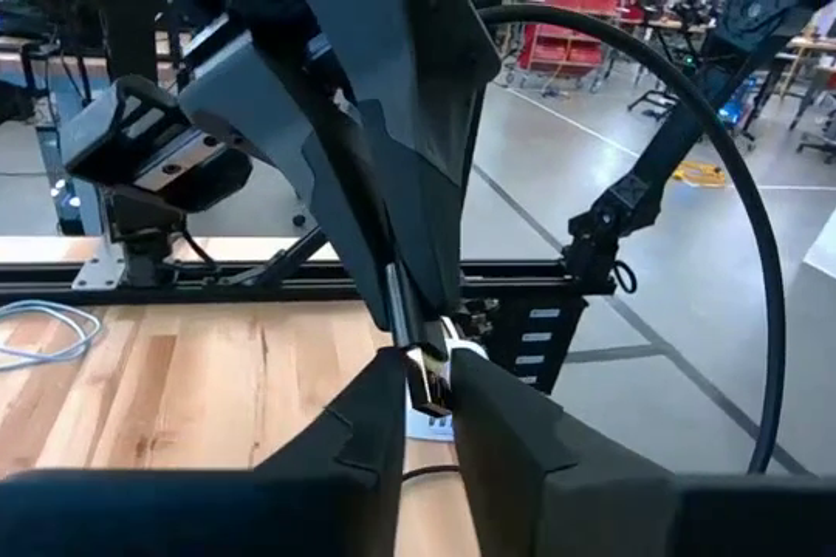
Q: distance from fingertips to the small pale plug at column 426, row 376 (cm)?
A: I'd put it at 0.6 cm.
